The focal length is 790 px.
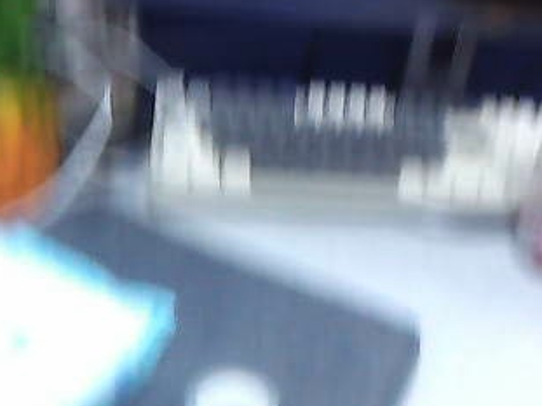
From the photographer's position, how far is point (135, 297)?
1.659ft

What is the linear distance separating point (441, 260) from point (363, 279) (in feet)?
0.245

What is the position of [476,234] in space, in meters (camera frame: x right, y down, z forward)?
(0.173, 0.027, 0.656)

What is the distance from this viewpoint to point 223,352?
18.51 inches

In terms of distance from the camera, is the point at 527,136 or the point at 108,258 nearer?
the point at 108,258

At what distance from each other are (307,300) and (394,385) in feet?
0.282

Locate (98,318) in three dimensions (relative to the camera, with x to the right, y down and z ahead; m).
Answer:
(-0.089, 0.060, 0.433)

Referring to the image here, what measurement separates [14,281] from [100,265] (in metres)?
0.087

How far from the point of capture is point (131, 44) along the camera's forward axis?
0.653 meters

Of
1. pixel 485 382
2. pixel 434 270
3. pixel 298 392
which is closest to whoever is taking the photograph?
pixel 298 392

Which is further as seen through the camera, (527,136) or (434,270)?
(527,136)

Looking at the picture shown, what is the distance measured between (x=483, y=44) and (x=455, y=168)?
7.00 inches

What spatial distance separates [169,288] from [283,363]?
0.309ft

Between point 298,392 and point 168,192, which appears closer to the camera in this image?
point 298,392

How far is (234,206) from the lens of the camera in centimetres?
64.3

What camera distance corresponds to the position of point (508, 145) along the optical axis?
2.293 ft

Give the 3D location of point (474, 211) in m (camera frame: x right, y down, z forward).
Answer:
(0.169, 0.008, 0.645)

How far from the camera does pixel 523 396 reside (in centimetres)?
49.5

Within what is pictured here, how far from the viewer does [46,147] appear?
1.844 ft

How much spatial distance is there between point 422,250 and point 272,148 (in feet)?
0.490

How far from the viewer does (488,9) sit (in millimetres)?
603

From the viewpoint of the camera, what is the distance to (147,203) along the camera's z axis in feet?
2.093

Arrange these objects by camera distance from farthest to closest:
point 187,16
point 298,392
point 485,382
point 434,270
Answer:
point 187,16 > point 434,270 > point 485,382 > point 298,392
